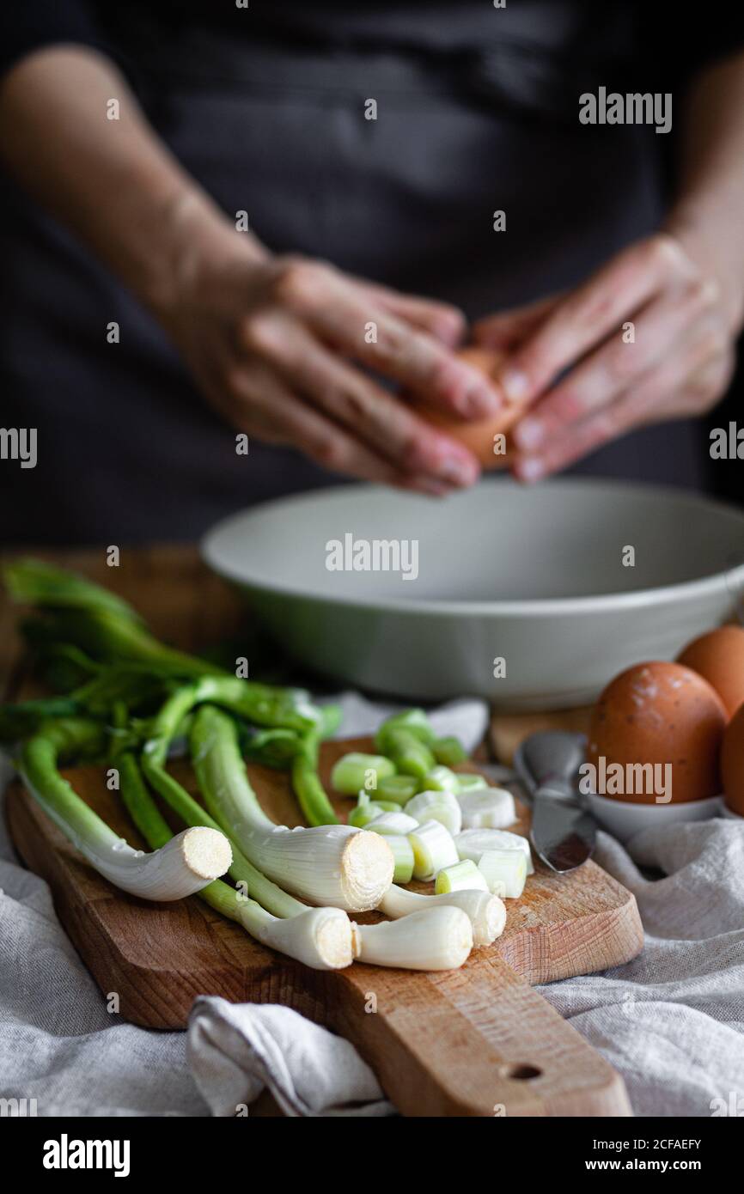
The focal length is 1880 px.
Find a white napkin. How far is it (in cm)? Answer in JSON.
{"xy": [275, 1063], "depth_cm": 48.6}
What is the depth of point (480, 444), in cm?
78.1
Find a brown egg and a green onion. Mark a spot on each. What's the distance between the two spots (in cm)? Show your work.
Brown egg: pixel (658, 734), depth ≈ 60.0 cm
Green onion: pixel (271, 930), depth ≈ 52.7 cm
Offset in the image plane ≈ 13.0 cm
Depth offset = 60.0 − 52.7 = 7.3 cm
Straight-line distance = √(offset in the image plane² + depth offset²) = √(13.0² + 7.3²) = 14.9 cm
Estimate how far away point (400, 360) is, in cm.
75.5
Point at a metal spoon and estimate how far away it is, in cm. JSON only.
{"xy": [557, 798], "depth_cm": 62.8}
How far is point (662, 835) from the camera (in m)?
0.601
